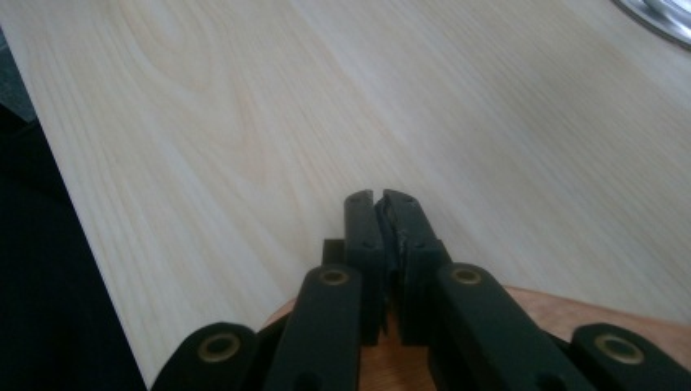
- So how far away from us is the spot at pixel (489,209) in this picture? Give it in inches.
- about 4.5 inches
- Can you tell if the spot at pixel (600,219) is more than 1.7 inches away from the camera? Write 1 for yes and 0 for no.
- 1
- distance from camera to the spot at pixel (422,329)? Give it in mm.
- about 76 millimetres
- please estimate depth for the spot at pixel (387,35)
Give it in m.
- about 0.135 metres
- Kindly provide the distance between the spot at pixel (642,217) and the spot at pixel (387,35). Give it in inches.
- about 4.1 inches
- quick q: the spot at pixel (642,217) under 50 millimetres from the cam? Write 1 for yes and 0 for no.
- 0
